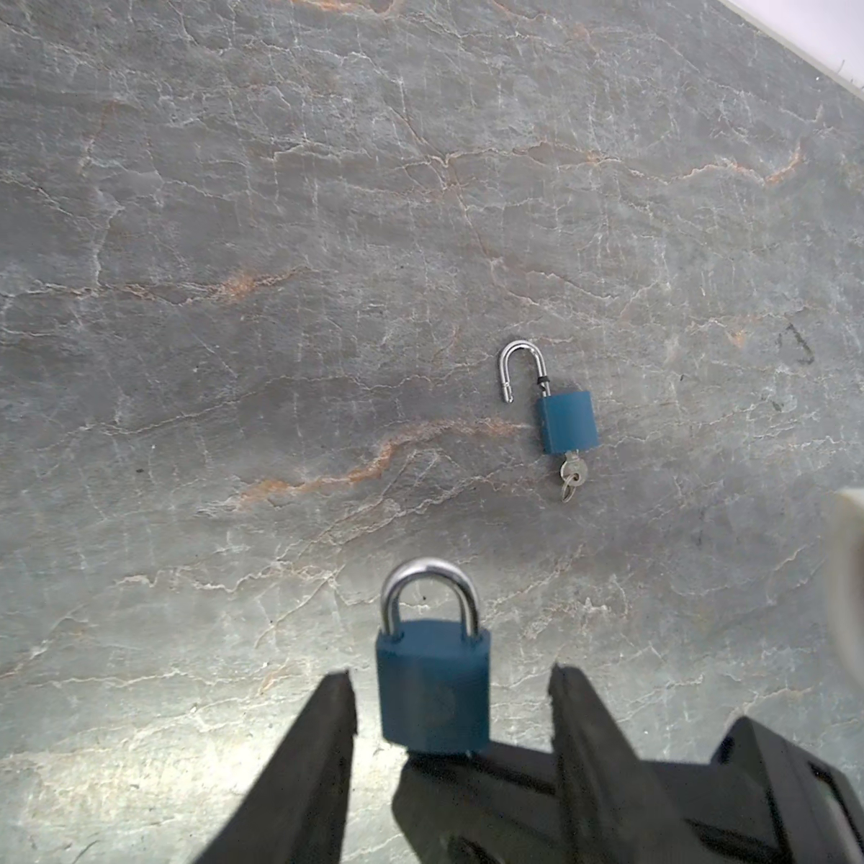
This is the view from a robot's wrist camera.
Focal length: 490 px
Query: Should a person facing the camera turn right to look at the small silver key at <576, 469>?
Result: no
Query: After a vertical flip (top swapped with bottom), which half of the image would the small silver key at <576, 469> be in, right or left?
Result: right
